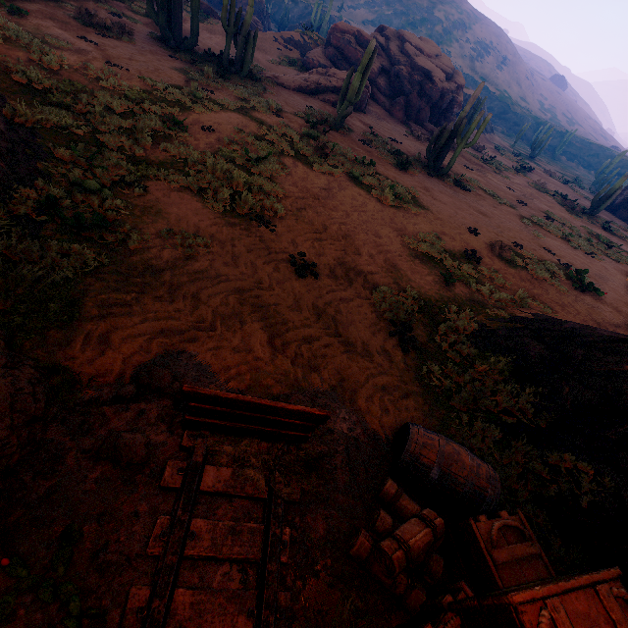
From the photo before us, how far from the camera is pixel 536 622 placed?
181 cm

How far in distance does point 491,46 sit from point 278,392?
91.5 metres

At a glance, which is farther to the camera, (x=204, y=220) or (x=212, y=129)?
(x=212, y=129)

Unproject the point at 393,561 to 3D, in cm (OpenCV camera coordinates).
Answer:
(62, 192, 243)

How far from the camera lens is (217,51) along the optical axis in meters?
18.4

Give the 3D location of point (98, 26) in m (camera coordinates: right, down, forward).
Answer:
(-8.92, -11.88, 13.00)

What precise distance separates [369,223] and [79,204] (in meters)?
6.60

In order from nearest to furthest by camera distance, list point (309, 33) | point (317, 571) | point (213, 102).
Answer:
point (317, 571) < point (213, 102) < point (309, 33)

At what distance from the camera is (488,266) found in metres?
9.58

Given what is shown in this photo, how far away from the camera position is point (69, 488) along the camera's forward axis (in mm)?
2438

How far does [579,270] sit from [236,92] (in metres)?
14.9

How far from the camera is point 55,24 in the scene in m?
11.1

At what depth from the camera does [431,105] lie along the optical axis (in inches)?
927

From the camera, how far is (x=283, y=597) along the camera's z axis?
2.30 meters

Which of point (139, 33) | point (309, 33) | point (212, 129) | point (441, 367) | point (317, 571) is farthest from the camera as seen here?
point (309, 33)

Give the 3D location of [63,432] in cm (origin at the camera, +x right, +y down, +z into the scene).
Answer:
(-216, 102, 271)

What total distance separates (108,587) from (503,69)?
91392 millimetres

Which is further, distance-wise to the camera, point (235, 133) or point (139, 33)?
point (139, 33)

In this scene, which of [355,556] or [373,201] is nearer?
[355,556]

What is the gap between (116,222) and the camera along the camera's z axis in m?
5.14

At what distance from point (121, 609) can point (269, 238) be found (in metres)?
5.70

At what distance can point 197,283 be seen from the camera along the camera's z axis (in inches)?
194

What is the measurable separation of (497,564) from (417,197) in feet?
38.8
